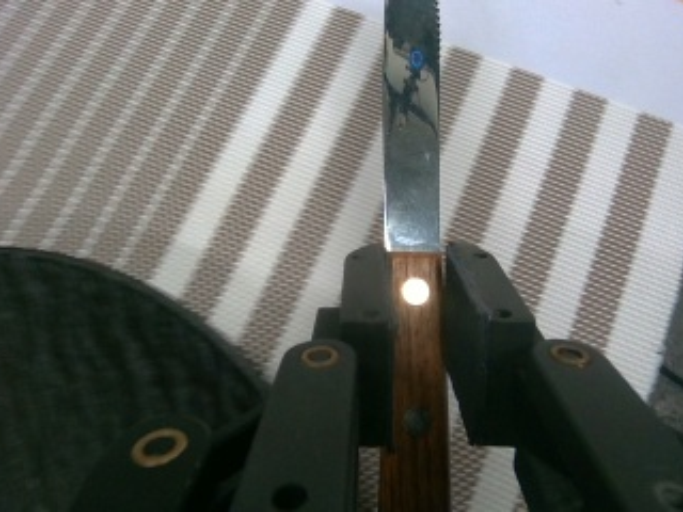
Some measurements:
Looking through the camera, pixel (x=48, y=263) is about 127 millimetres away.
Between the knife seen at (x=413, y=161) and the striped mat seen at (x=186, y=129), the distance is 95 millimetres.
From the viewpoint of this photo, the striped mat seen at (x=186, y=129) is 160 millimetres away.
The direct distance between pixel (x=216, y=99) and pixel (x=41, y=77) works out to 64 millimetres.
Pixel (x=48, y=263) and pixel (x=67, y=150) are 54 millimetres apart.
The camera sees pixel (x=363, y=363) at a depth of 76 millimetres.
